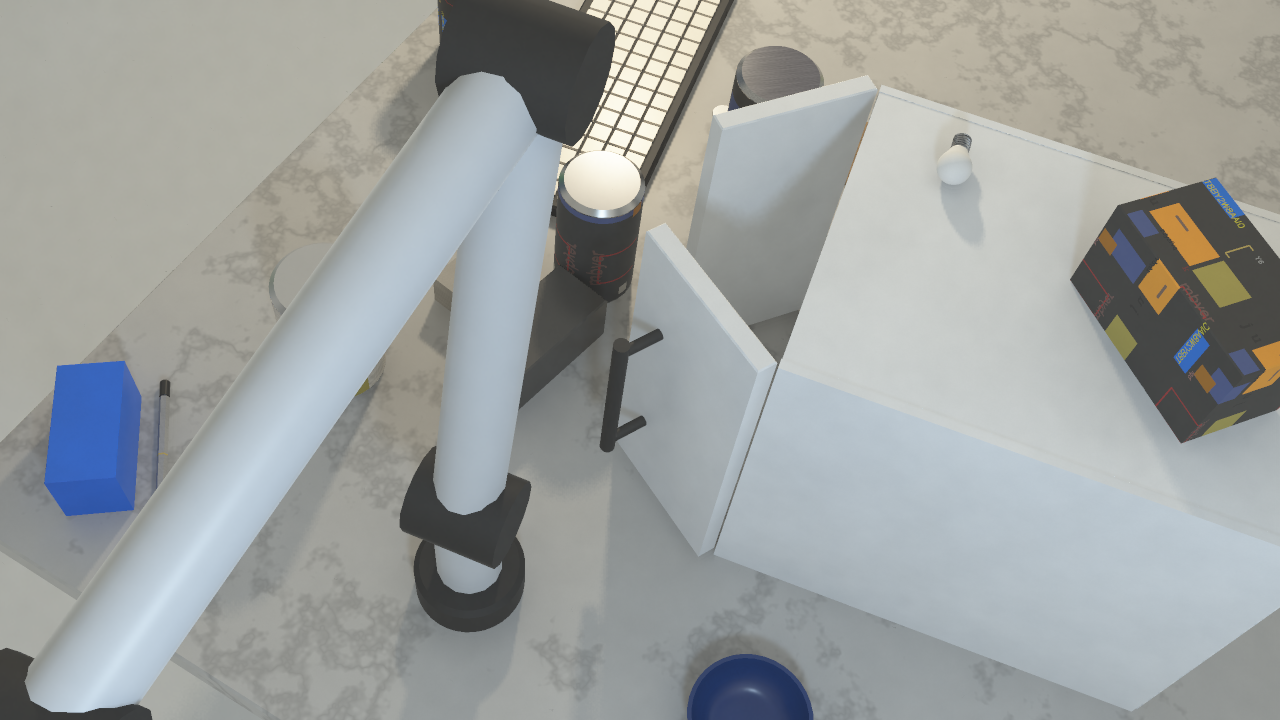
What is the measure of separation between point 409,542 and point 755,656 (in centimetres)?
26.1

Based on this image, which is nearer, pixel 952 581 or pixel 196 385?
pixel 952 581

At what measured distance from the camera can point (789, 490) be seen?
2.689 feet

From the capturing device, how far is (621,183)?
95.6 cm

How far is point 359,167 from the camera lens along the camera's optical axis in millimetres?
1098

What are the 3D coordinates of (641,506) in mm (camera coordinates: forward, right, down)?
(950, 1, 110)

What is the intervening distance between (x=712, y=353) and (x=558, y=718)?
286 millimetres

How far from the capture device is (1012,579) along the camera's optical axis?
0.810m

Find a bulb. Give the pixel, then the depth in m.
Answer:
[956, 161], 0.782 m

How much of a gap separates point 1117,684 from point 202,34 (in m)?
1.785

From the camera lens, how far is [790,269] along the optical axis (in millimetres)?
993

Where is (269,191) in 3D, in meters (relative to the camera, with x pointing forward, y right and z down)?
(1.075, -0.314, -0.143)

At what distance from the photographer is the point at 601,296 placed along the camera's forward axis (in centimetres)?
103.0

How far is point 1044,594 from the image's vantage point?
0.811 m

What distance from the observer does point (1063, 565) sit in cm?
77.5

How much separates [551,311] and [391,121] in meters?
0.277

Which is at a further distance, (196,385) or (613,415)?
(196,385)

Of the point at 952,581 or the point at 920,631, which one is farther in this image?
the point at 920,631

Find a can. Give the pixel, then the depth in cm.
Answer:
(599,220), 94.5 cm
